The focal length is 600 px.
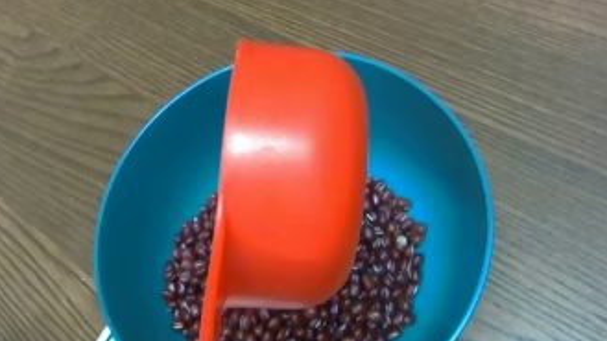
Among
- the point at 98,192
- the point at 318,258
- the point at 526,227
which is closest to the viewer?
the point at 318,258

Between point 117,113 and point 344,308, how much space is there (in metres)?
0.23

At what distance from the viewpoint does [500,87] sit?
0.38 m

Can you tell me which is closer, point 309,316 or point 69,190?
point 309,316

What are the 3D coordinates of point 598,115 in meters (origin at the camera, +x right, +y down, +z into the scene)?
(0.162, -0.030, 0.359)

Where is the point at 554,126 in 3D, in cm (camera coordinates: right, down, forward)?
(13.9, -2.4, 36.0)

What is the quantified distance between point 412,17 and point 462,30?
0.03 m

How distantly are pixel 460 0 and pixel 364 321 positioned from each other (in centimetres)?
23.6

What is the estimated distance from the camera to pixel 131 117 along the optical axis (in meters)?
0.42

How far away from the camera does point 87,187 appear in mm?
399

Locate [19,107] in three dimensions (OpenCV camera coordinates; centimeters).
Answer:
(-22.2, -4.9, 44.5)

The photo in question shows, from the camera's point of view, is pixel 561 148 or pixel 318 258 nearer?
pixel 318 258

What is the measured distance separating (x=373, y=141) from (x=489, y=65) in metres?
0.12

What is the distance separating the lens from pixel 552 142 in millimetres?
356

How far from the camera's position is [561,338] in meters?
0.31

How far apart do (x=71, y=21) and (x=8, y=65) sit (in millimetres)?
63

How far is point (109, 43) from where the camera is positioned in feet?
1.50

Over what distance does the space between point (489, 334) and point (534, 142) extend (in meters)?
0.11

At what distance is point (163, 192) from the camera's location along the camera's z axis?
30.0 centimetres

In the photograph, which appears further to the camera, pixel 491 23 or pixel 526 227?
pixel 491 23

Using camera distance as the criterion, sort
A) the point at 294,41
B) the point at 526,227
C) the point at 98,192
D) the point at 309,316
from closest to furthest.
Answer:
the point at 309,316 → the point at 526,227 → the point at 98,192 → the point at 294,41

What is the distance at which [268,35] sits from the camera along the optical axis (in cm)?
43.0

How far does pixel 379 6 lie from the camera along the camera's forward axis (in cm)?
42.3
